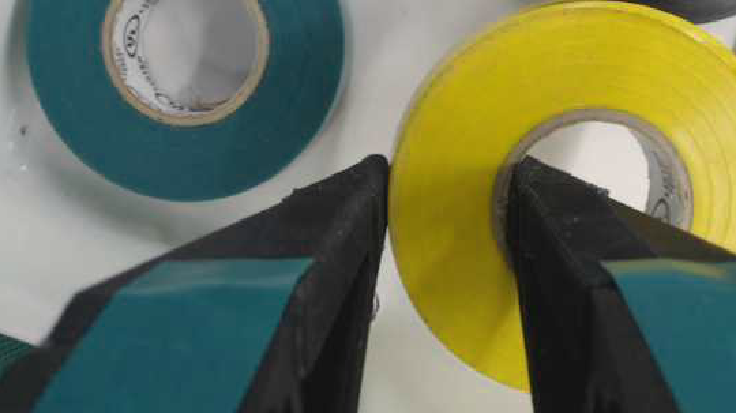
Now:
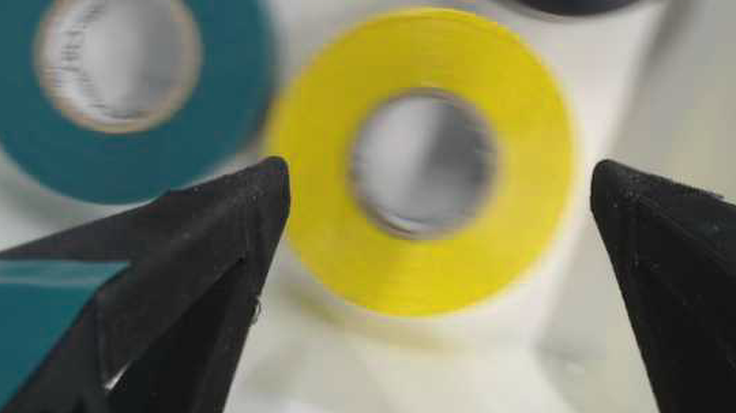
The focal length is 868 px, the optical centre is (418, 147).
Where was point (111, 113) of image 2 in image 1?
[173, 104]
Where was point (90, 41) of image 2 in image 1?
[148, 26]
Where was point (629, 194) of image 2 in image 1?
on the gripper
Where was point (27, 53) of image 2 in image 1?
[91, 39]
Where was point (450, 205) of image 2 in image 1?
hidden
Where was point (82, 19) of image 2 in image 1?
[145, 4]
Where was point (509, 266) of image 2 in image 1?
hidden
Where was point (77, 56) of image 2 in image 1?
[137, 42]
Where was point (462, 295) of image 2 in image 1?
hidden
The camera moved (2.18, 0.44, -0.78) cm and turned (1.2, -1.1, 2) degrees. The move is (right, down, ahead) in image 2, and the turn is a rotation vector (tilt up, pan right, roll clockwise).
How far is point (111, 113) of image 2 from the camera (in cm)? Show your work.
Same point in image 1: (173, 104)
Lens distortion: small
Without the rotation = (173, 104) rotated by (-1.2, 1.1, -2) degrees = (190, 131)
Disparity in x = 190 − 111 = 79 px
Pixels from centre = 190 − 418 = -228 px
Depth = (focal length × move right − pixels from centre × move ahead) / disparity = (868 × 2.18 − (-228) × (-0.78)) / 79 = (1892.24 − 177.84) / 79 = 1714.4 / 79 = 21.7 cm
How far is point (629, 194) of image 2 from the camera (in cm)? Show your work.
Same point in image 1: it moves with the camera, so can't triangulate
Depth by eye ≈ 14.1 cm
